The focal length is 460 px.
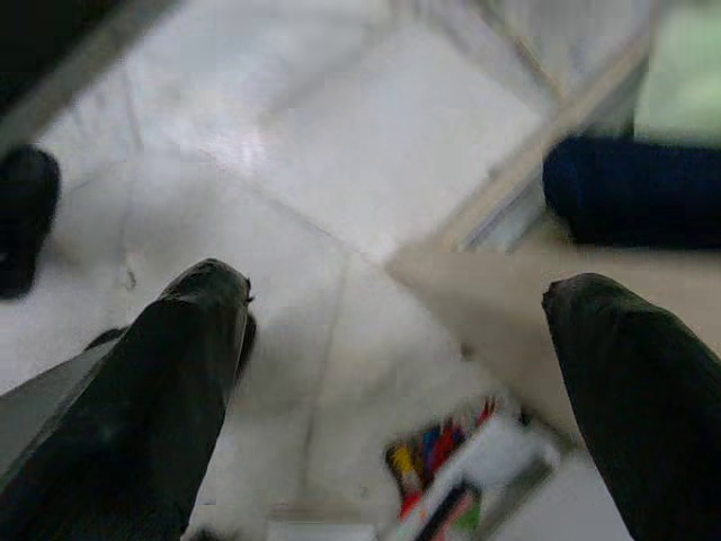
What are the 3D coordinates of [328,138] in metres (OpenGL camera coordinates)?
(-0.041, 0.173, -0.614)

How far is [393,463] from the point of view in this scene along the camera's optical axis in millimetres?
614

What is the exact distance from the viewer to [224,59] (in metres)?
0.58

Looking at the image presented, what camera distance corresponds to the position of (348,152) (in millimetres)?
621

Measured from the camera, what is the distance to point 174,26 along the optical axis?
566 mm

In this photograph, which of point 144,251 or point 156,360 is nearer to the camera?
point 156,360

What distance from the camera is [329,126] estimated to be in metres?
0.61

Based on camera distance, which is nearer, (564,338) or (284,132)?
(564,338)

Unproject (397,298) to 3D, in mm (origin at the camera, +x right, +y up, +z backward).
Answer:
(52, -41, -635)

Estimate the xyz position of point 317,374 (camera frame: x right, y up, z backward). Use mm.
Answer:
(-56, -143, -622)

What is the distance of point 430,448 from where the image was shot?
1.962ft

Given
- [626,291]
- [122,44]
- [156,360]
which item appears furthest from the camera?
[122,44]

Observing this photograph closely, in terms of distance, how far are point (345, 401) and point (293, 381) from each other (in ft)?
0.25

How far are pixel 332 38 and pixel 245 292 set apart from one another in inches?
23.16

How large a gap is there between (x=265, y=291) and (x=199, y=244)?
0.10 meters

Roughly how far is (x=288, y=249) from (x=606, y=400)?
0.55 meters

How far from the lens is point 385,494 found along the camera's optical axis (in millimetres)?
635

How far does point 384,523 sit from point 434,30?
68.0 cm

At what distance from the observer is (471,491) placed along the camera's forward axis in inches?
21.70

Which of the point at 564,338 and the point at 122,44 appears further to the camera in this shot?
the point at 122,44

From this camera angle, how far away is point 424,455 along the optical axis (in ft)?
1.95

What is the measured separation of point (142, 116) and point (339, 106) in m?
0.25

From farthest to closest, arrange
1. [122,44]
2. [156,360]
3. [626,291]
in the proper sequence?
[122,44] → [626,291] → [156,360]
